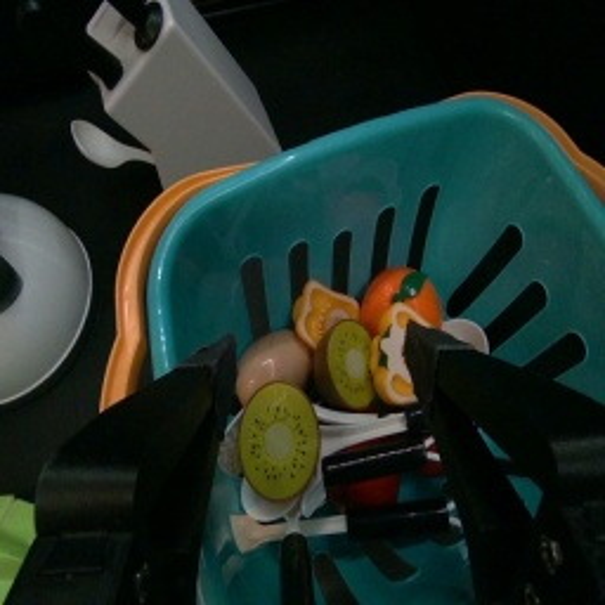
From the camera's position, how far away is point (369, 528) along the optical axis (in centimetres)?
22.1
